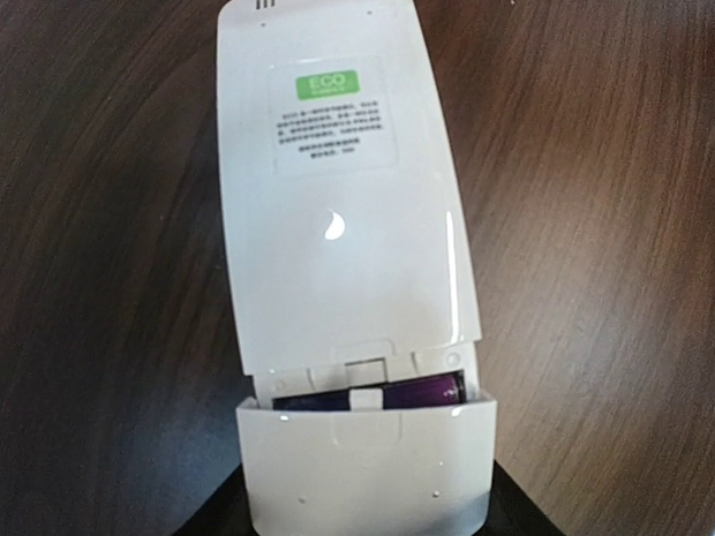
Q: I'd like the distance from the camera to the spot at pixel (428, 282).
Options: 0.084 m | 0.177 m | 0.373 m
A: 0.084 m
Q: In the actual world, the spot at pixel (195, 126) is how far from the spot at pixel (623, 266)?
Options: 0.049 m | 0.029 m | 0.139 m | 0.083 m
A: 0.139 m
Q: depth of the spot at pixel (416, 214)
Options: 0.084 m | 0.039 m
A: 0.084 m
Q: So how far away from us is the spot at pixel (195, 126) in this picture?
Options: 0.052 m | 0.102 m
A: 0.102 m
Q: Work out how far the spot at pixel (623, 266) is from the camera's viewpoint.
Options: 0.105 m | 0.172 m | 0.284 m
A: 0.105 m
